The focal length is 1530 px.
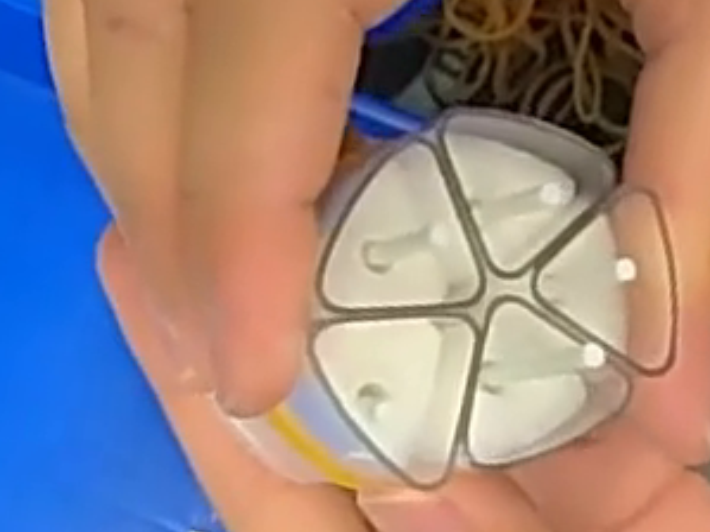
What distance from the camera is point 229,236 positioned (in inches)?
5.89

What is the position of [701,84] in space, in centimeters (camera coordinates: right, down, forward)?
(3.9, -2.1, 17.4)

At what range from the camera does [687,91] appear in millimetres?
174

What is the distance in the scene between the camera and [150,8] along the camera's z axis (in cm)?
15.7

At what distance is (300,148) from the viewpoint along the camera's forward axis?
0.149 metres

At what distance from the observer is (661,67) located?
0.587ft

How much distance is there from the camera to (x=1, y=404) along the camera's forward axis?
32.3cm

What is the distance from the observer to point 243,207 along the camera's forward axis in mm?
149

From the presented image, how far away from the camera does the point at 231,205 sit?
5.87 inches

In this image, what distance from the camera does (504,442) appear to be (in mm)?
169
